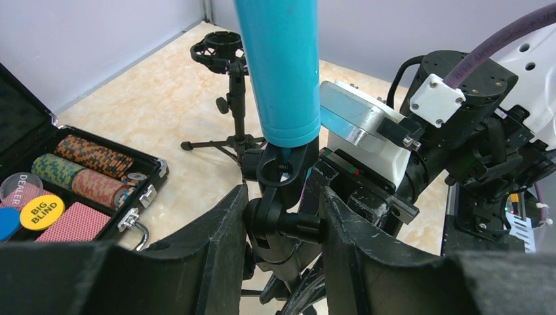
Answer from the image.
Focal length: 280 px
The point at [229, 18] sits 33.1 in from the camera.
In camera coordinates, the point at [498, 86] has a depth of 7.3 in.
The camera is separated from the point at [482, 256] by 1.3 in.
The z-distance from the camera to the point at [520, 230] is 17.4 in.
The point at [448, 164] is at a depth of 10.5 in.
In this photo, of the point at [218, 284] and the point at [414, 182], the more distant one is the point at [414, 182].
